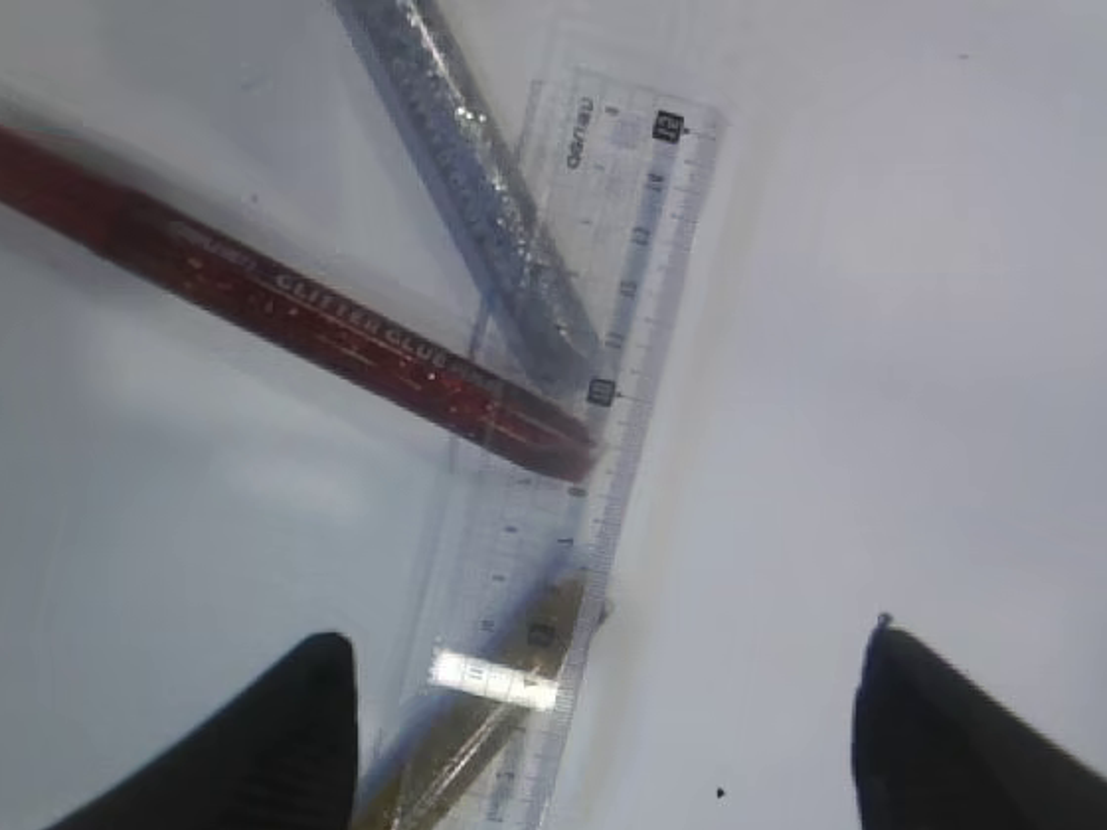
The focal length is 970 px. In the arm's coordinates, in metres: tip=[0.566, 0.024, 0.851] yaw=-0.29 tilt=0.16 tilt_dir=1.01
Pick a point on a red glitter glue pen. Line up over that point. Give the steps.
Red glitter glue pen: pixel (129, 228)
Spot straight below the gripper: (588, 528)
Gap right in the image ≈ -0.080 m
Gap up in the image ≈ 0.056 m
Image right, in the arm's axes = (cos(yaw), sin(yaw)) = (cos(-0.29), sin(-0.29)) = (0.958, -0.286)
Image up, in the arm's axes = (-sin(yaw), cos(yaw)) = (0.286, 0.958)
Move = gap right × image right + gap up × image up = -0.080 × (0.958, -0.286) + 0.056 × (0.286, 0.958) = (-0.061, 0.077) m
New position = tip + move = (0.566, 0.024) + (-0.061, 0.077) = (0.505, 0.101) m
Distance to move = √((-0.061)² + 0.077²) = 0.098 m
Lined up before moving (within 0.02 m)? 0.098 ≥ 0.02, so no
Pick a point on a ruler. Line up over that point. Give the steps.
Ruler: pixel (617, 153)
Spot straight below the gripper: (588, 528)
Gap right in the image ≈ 0.006 m
Gap up in the image ≈ 0.072 m
Image right, in the arm's axes = (cos(yaw), sin(yaw)) = (cos(-0.29), sin(-0.29)) = (0.958, -0.286)
Image up, in the arm's axes = (-sin(yaw), cos(yaw)) = (0.286, 0.958)
Move = gap right × image right + gap up × image up = 0.006 × (0.958, -0.286) + 0.072 × (0.286, 0.958) = (0.026, 0.067) m
New position = tip + move = (0.566, 0.024) + (0.026, 0.067) = (0.592, 0.091) m
Distance to move = √(0.026² + 0.067²) = 0.072 m
Lined up before moving (within 0.02 m)? 0.072 ≥ 0.02, so no
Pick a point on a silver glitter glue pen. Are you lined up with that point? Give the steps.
Silver glitter glue pen: pixel (412, 54)
Spot straight below the gripper: (588, 528)
Gap right in the image ≈ -0.031 m
Gap up in the image ≈ 0.087 m
Image right, in the arm's axes = (cos(yaw), sin(yaw)) = (cos(-0.29), sin(-0.29)) = (0.958, -0.286)
Image up, in the arm's axes = (-sin(yaw), cos(yaw)) = (0.286, 0.958)
Move = gap right × image right + gap up × image up = -0.031 × (0.958, -0.286) + 0.087 × (0.286, 0.958) = (-0.005, 0.092) m
New position = tip + move = (0.566, 0.024) + (-0.005, 0.092) = (0.561, 0.116) m
Distance to move = √((-0.005)² + 0.092²) = 0.092 m
Lined up (within 0.02 m)? 0.092 ≥ 0.02, so no
